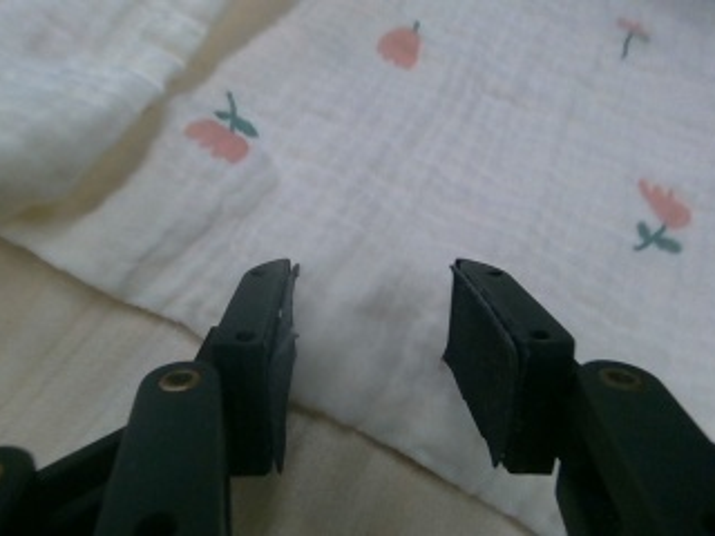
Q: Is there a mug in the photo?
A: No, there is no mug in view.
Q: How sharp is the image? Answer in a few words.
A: Slightly blurry and soft.
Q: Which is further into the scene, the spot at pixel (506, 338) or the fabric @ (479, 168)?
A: The fabric @ (479, 168)
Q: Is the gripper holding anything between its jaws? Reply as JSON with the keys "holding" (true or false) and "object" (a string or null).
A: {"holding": false, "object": null}
